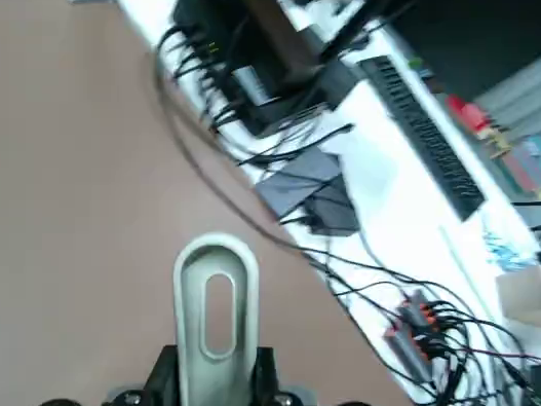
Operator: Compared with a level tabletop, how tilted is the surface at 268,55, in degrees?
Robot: 86 deg
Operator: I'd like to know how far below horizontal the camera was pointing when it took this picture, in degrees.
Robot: 46 deg
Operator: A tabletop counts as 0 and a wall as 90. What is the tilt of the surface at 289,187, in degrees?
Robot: 26 deg
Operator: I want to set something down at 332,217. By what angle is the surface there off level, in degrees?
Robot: 10 deg
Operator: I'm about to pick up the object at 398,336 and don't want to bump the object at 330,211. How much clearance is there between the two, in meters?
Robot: 0.163 meters
